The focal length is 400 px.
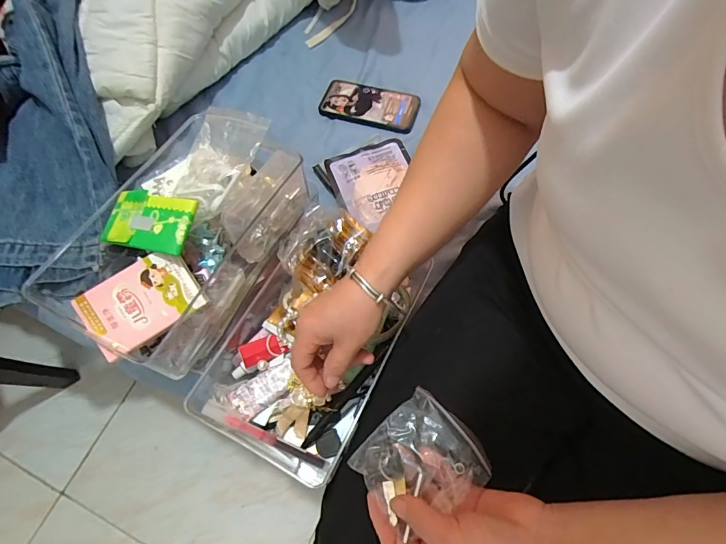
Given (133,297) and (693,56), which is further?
(133,297)

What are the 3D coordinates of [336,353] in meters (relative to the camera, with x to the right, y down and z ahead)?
(-0.023, 0.072, 0.355)

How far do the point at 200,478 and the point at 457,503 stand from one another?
0.696m

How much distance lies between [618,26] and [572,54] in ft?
0.083

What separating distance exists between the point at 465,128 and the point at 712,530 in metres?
0.305

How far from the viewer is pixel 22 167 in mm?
544

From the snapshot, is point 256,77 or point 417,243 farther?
point 256,77

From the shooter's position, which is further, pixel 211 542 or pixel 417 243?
pixel 211 542

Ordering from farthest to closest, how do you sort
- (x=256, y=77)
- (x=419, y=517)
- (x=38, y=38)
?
1. (x=256, y=77)
2. (x=38, y=38)
3. (x=419, y=517)

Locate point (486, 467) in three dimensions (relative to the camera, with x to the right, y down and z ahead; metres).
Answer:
(0.099, 0.157, 0.323)

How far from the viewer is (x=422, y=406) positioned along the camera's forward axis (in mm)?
333

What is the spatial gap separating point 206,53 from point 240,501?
0.813 meters

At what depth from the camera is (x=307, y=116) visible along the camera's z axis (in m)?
0.631

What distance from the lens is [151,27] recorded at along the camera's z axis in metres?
0.535

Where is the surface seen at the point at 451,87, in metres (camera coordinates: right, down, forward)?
(0.078, -0.162, 0.354)

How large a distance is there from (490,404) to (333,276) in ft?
0.666

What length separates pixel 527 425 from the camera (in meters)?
0.366

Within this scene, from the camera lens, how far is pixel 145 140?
0.580 metres

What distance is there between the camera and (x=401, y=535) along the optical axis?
30.2 cm

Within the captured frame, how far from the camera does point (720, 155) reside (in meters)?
0.138

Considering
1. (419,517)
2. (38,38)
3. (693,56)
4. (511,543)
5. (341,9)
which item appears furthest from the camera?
(341,9)

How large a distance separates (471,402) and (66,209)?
1.820ft

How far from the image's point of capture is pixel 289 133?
24.00 inches
